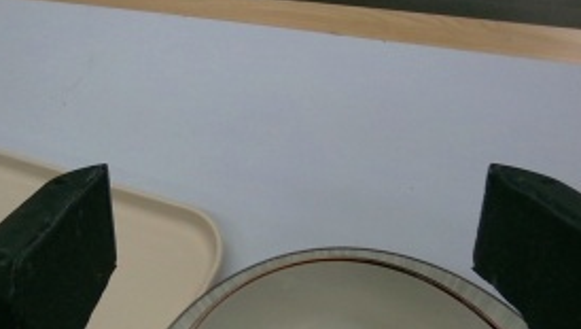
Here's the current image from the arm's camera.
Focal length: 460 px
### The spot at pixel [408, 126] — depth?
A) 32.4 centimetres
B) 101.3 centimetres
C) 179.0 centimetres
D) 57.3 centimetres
A)

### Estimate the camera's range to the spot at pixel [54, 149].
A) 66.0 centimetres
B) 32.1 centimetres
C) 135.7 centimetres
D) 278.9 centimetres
B)

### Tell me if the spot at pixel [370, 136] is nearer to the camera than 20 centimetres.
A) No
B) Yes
A)

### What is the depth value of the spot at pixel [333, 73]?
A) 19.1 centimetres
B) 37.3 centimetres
B)

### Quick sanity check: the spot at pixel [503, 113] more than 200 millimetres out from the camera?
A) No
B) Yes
B)

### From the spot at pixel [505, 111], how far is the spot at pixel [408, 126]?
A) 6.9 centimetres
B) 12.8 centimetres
A)

